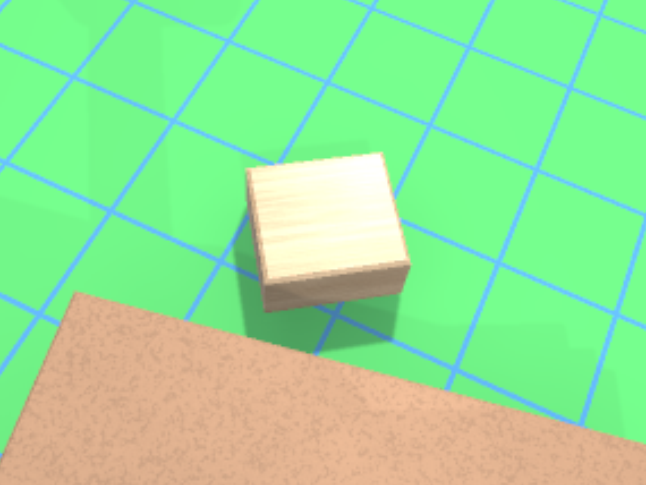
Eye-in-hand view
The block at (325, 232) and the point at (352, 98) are 2.3 inches apart.
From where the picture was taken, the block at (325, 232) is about 8.5 inches away.
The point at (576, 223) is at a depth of 9.6 inches.
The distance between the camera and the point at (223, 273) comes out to 9.0 inches.
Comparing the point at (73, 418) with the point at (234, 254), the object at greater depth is the point at (234, 254).
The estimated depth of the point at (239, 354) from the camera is 6.9 inches.
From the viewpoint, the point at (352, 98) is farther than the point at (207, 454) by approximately 3.6 inches.
